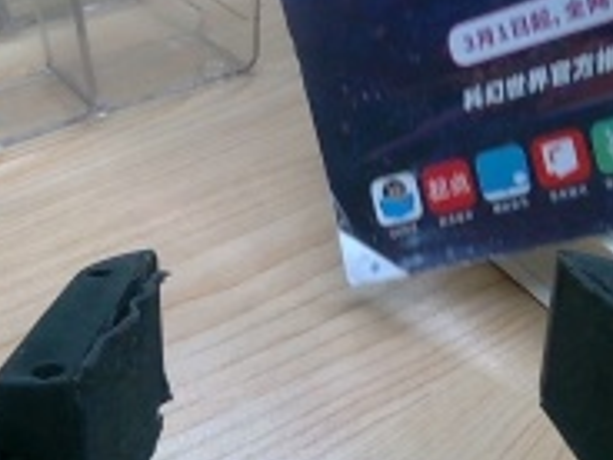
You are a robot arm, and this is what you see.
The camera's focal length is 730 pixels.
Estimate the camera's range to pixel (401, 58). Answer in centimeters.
19.6 centimeters

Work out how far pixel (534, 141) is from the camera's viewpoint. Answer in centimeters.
19.4 centimeters

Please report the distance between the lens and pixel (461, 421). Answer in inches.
7.6 inches

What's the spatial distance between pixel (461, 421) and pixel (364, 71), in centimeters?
9.8 centimeters

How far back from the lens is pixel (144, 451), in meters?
0.090 meters

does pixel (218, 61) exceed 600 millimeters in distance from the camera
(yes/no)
no

